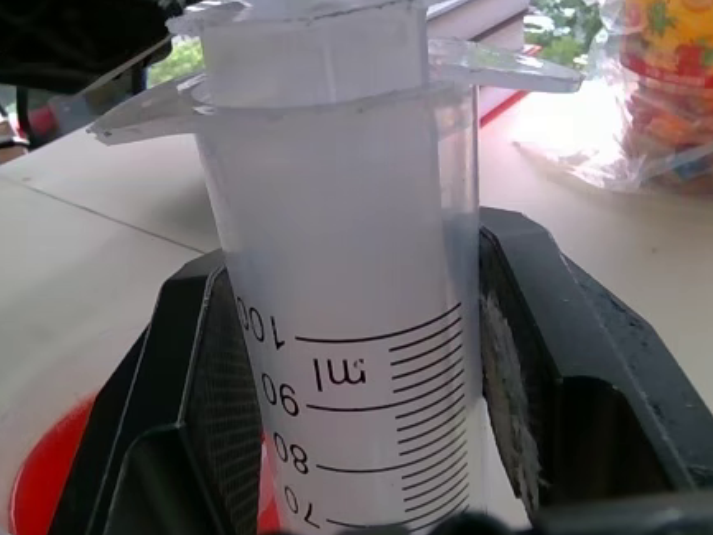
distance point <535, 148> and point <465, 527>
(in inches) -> roughly 18.2 in
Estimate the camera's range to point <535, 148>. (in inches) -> roughly 19.2 in
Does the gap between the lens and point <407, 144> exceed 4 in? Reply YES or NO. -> NO
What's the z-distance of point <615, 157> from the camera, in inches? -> roughly 16.7 in
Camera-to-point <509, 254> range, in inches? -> roughly 3.2 in
